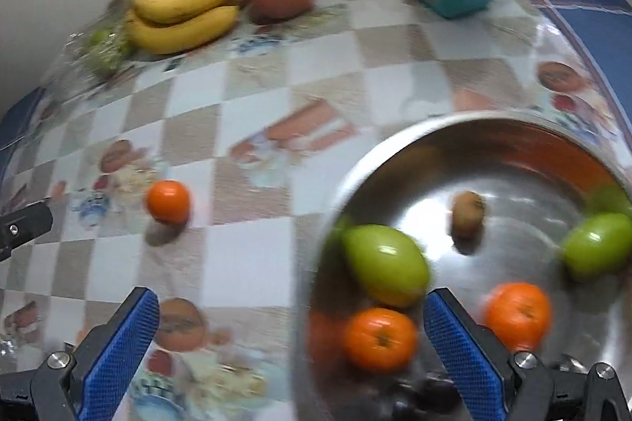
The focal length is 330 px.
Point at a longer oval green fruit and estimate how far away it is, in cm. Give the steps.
Location: (387, 261)
Edges: (357, 279), (417, 245)
Apparent size = √((417 - 357)² + (279 - 245)²) = 69 px
Real size ≈ 3.6 cm
Distance = focal length × real size / apparent size = 330 × 3.6 / 69 = 17.2 cm
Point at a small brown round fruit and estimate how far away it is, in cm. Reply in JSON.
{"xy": [467, 208], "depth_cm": 16.9}
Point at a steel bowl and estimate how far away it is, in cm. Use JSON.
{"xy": [533, 172], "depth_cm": 17.6}
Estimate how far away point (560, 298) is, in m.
0.145
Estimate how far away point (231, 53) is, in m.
0.328
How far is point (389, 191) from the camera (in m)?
0.196
